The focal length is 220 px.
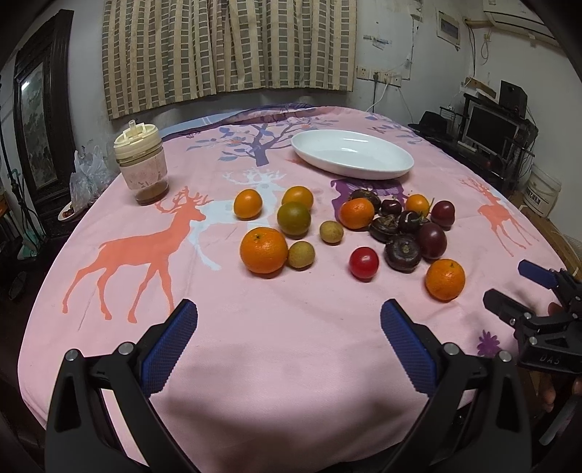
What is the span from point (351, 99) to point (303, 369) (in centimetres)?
145.1

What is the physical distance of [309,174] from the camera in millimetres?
368

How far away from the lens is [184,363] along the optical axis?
13.9cm

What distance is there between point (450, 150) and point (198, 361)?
1.453m

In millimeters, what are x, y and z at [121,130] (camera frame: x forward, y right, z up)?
(986, -1040, 680)

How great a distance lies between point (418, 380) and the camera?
62 mm

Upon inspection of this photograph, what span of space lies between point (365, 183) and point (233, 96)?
1090 millimetres

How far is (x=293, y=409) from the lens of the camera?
4.56 inches

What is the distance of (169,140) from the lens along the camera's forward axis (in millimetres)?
561

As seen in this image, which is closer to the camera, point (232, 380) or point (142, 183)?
point (232, 380)

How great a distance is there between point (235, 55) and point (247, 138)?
0.753m

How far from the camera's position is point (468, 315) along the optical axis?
150 mm

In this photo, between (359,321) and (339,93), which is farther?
(339,93)

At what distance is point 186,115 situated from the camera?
1.056m

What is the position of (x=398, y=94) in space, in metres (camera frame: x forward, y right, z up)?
(1.140, 0.741, 0.979)

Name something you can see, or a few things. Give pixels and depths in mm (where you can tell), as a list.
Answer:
- dark framed cabinet (40, 120)
- pink deer-print tablecloth (291, 364): 144 mm
- empty white oval dish (352, 154): 454 mm
- lidded jar (142, 164): 268 mm
- green-orange citrus (294, 217): 240 mm
- monitor (491, 127)

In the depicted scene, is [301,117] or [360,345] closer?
[360,345]

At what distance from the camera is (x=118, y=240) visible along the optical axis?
0.798ft
